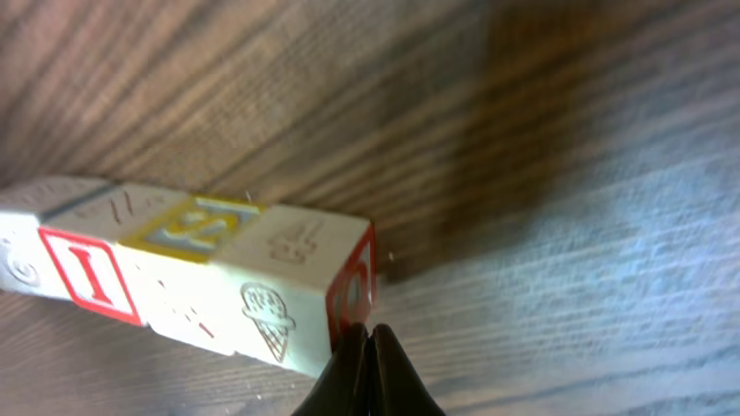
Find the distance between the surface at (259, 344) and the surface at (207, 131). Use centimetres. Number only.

6.0

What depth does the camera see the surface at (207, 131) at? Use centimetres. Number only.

10.5

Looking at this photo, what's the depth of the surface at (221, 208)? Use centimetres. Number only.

11.1

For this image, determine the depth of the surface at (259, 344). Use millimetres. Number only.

91

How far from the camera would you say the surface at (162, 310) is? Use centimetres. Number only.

9.9

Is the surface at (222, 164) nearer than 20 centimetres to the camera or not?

yes

